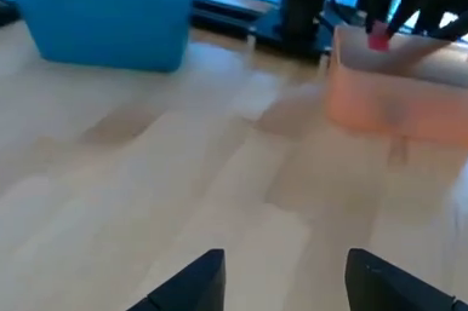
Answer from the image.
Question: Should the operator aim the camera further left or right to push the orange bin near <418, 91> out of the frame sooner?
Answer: left

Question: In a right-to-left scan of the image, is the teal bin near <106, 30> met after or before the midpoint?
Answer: after

